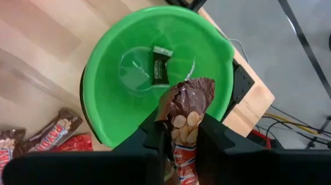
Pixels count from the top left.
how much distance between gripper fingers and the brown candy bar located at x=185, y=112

2.7 centimeters away.

